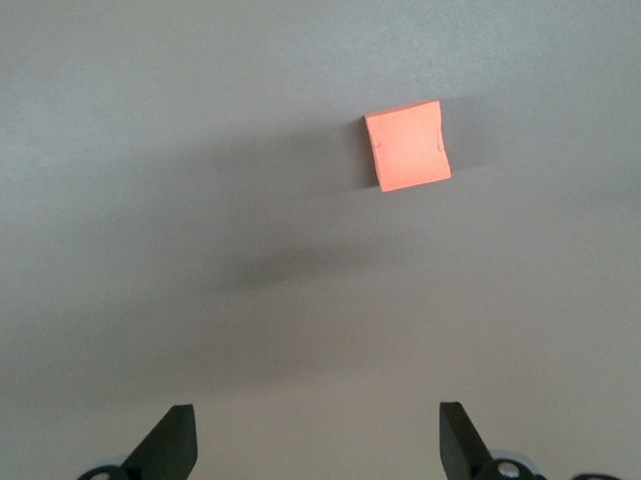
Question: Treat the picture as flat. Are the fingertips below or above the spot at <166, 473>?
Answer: Above

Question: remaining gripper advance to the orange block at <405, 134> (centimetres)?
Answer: Approx. 20.3 cm

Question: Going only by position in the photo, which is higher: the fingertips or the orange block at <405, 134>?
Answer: The orange block at <405, 134>

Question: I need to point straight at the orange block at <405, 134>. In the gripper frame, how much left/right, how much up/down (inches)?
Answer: Right: 2.5 in and up: 5.6 in

